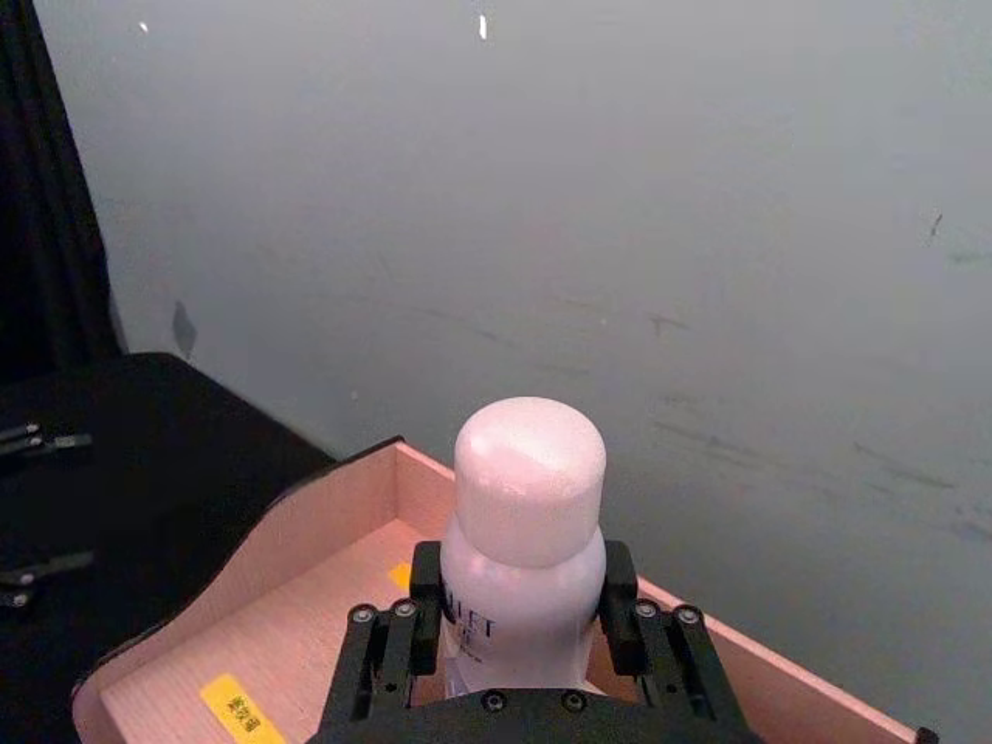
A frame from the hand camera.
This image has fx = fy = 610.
The white cap measures 3.1 cm across.
From the look of it, the white cap is 12.6 cm from the camera.
